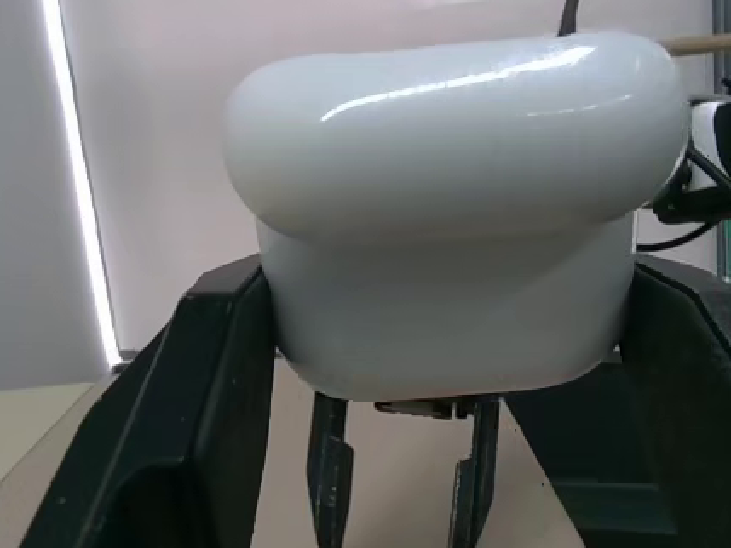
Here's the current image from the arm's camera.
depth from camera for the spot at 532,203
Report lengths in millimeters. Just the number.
74
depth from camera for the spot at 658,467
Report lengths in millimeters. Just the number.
82
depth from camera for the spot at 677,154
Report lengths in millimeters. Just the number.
75
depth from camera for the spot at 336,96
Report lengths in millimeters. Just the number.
74
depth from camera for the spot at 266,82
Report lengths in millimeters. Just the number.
76
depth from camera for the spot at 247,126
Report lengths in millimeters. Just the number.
75
